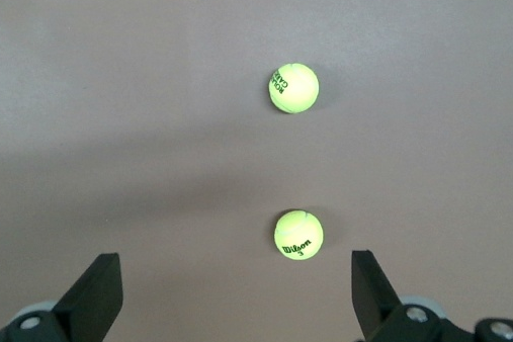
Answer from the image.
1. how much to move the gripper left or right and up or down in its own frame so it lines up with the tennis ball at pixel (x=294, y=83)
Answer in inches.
2.2in right, then 2.4in up
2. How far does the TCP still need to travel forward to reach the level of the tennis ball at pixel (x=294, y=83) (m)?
0.358m
